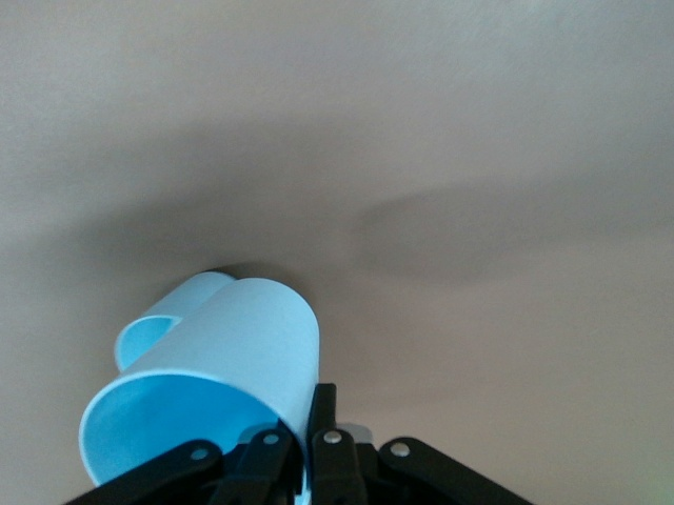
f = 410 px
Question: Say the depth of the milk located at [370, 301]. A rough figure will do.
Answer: I can't find the milk in this picture.

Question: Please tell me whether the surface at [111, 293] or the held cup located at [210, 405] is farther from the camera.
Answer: The surface at [111, 293].

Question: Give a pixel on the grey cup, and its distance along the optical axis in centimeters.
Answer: I can't answer that: there isn't a grey cup in the photo.

